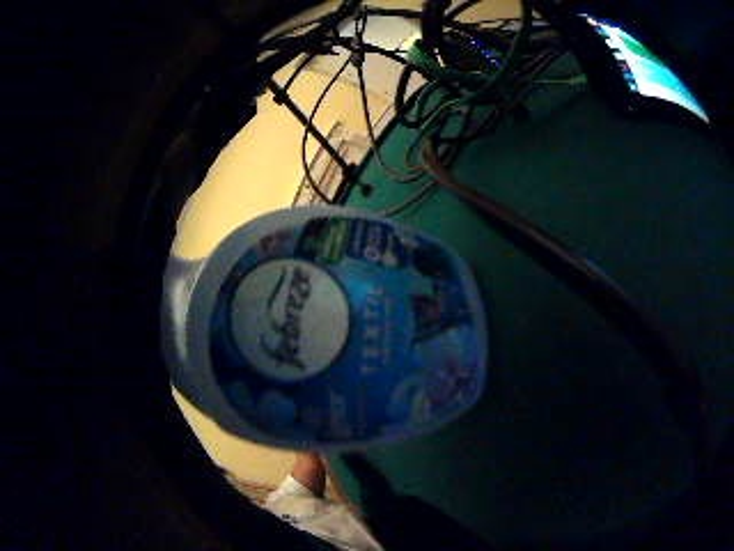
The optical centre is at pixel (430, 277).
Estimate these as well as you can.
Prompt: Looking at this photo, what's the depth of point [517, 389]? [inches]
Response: about 3.2 inches

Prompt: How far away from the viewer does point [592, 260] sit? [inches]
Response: about 2.6 inches

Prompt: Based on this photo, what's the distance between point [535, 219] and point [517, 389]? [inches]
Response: about 3.7 inches

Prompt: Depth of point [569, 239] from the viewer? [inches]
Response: about 3.0 inches

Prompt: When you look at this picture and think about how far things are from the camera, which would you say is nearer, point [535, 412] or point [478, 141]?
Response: point [535, 412]

